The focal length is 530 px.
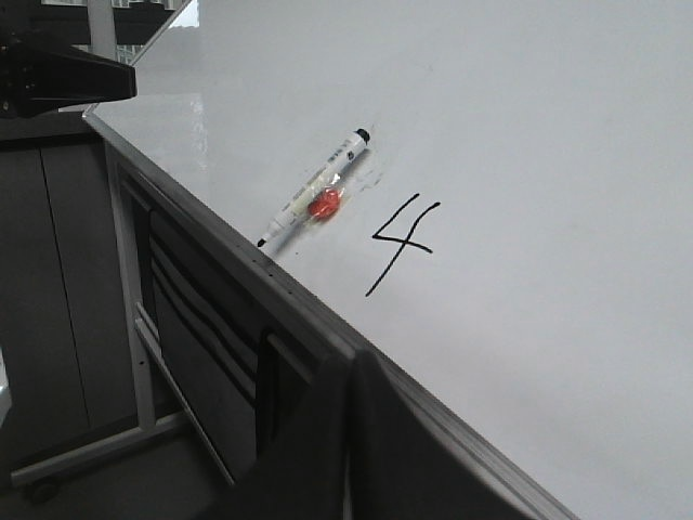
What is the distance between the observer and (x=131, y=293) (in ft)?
3.47

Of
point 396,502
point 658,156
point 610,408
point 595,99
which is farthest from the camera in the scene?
point 595,99

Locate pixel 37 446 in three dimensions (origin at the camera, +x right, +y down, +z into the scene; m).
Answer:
(-0.649, 0.410, 1.107)

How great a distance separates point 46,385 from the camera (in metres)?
1.06

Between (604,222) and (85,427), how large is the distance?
1.17 metres

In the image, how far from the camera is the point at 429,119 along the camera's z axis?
0.43 metres

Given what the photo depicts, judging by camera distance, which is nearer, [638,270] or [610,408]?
[610,408]

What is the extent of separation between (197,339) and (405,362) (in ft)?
1.48

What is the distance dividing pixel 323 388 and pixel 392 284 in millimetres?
274

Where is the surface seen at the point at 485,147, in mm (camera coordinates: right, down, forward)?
(98, -73, 384)

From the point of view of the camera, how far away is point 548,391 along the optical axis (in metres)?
0.27

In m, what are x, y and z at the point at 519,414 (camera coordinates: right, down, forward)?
(0.087, 0.086, 0.277)

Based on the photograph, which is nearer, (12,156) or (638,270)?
(638,270)

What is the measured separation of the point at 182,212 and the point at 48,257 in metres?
0.57

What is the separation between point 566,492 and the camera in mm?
248

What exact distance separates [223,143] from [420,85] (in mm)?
247

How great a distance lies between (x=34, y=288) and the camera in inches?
38.87

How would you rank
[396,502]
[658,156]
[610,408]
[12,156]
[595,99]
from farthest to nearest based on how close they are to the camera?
[12,156], [595,99], [658,156], [610,408], [396,502]

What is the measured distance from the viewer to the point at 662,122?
1.044 feet

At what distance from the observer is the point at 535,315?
0.982ft

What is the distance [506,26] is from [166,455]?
1139mm

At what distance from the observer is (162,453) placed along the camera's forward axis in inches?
47.55

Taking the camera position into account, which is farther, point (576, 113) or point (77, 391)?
point (77, 391)
